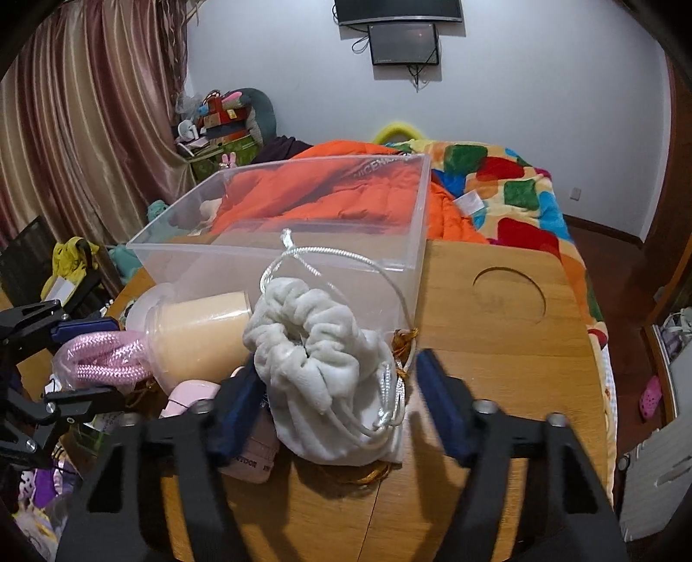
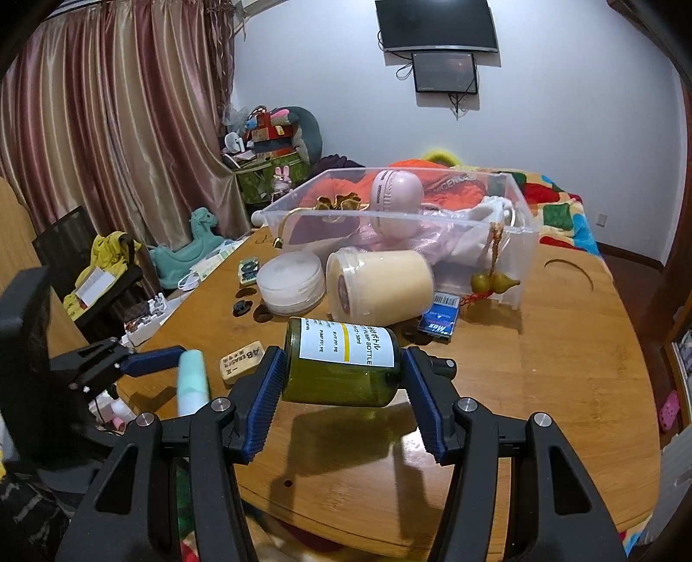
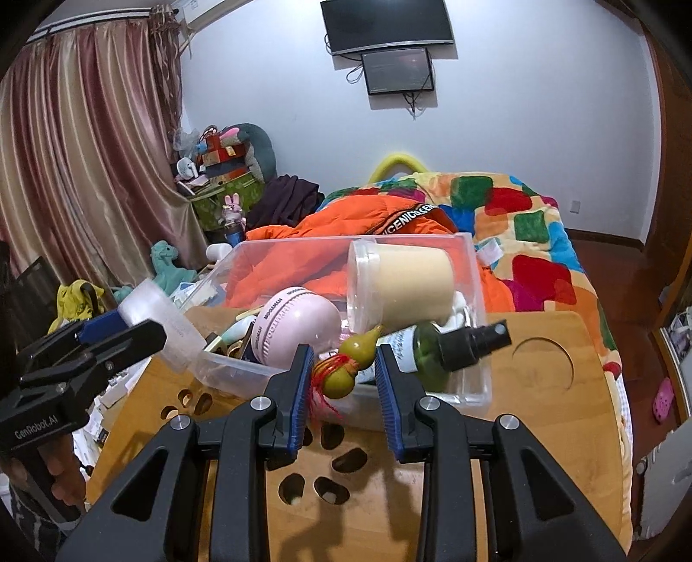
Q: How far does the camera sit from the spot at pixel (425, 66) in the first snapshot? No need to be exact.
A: 44 in
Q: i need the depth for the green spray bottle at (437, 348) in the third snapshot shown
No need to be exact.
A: 5 in
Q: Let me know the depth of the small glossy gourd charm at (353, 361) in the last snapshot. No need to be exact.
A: 4 in
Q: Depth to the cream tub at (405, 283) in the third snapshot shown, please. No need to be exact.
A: 6 in
